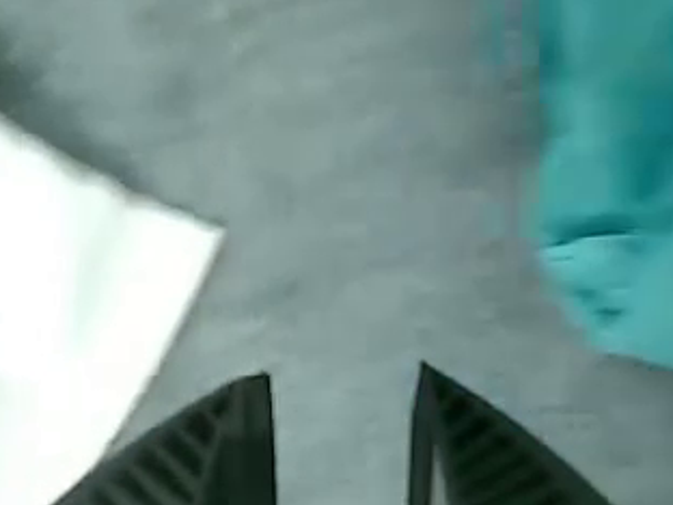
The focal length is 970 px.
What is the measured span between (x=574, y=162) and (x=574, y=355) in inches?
2.23

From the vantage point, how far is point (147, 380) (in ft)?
0.88

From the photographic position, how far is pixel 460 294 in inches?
10.42

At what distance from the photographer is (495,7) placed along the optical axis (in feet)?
0.86

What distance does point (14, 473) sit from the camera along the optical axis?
260 mm

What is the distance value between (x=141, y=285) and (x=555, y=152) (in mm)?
115

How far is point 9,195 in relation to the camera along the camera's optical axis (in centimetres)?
25.0

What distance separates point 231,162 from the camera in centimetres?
27.0

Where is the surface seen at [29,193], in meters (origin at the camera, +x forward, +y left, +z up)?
(0.251, 0.080, 0.015)

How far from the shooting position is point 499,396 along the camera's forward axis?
0.868ft

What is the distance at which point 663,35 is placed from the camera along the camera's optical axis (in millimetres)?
233

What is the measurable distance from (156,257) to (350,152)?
6.0 cm

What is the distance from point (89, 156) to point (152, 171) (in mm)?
19

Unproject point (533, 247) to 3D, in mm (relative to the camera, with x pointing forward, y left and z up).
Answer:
(262, -53, 1)

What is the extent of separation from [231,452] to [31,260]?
0.15 meters

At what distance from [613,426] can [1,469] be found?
16.3 centimetres

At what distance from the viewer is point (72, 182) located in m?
0.26

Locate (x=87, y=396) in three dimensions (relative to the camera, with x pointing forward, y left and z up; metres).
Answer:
(0.263, 0.067, -0.039)
